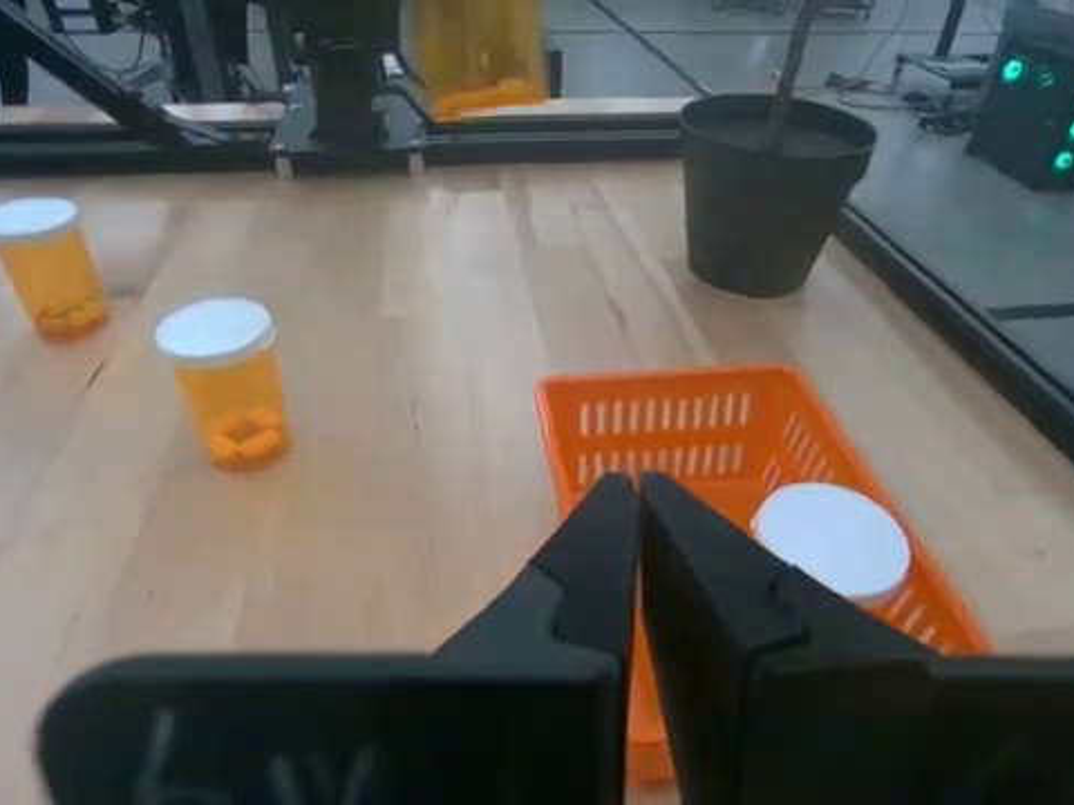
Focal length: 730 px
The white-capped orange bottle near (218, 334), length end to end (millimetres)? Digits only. 76
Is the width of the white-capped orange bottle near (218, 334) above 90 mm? No
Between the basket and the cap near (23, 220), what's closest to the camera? basket
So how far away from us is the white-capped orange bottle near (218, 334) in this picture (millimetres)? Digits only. 300
